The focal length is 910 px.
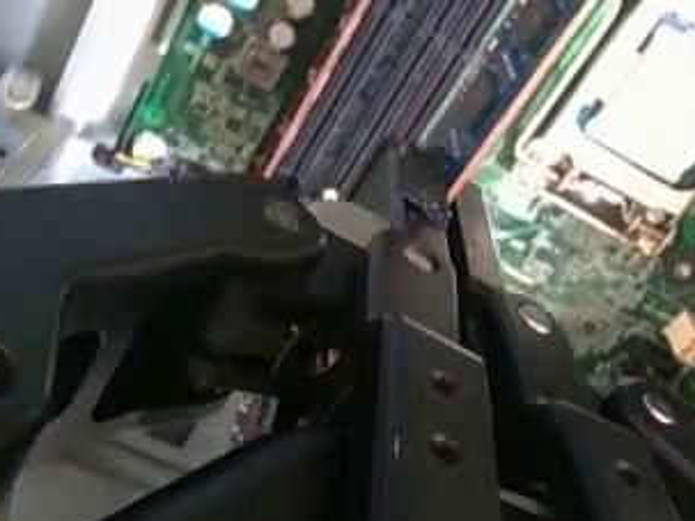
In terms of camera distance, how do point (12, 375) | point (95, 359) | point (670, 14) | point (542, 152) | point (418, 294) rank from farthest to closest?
1. point (542, 152)
2. point (670, 14)
3. point (418, 294)
4. point (95, 359)
5. point (12, 375)

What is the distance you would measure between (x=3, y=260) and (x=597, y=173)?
0.19 meters

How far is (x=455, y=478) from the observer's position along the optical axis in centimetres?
8.1

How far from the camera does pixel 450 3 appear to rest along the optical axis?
0.22 m

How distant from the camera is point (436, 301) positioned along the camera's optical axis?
0.12 metres

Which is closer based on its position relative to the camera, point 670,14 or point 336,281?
point 336,281

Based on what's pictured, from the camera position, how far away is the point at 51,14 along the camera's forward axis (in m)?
0.25

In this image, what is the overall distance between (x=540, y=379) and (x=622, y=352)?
171mm

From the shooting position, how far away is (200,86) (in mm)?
237

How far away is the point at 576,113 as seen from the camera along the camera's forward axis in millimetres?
232

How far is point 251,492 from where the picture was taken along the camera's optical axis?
0.08m

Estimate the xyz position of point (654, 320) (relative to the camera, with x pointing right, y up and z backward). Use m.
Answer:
(0.092, -0.018, -0.266)

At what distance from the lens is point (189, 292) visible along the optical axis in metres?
0.10

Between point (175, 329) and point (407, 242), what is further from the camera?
point (407, 242)

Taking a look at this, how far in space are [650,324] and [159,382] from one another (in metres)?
0.20

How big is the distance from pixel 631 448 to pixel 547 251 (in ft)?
0.53

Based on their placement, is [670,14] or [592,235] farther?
[592,235]

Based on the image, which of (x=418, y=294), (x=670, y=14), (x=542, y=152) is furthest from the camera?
(x=542, y=152)

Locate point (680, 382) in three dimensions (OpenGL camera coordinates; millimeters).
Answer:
(104, -38, -278)

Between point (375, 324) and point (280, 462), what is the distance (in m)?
0.03

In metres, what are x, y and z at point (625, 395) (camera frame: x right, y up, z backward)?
(0.036, -0.017, -0.115)

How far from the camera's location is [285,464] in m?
0.08

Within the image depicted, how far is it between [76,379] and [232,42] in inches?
5.95
